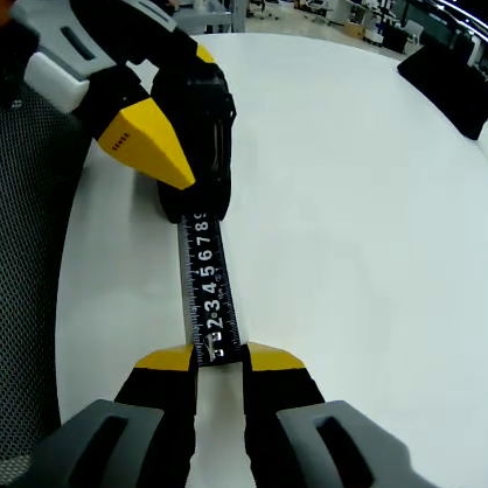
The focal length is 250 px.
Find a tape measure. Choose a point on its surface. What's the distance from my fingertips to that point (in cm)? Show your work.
Where the fingertips would meet: at (220, 343), depth ≈ 12.5 cm
Tape measure: at (207, 290), depth ≈ 13.2 cm
Ahead = object depth - fingertip depth = 13.2 - 12.5 = 0.7 cm
Right of the fingertips ≈ -0.7 cm
Down from the fingertips ≈ -2.9 cm
Distance = sqrt(ahead^2 + right^2 + down^2) = sqrt(0.7^2 + (-0.7)^2 + (-2.9)^2) = 3.1 cm
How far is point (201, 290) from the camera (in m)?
0.132
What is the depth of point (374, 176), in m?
0.183
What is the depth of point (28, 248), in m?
0.146
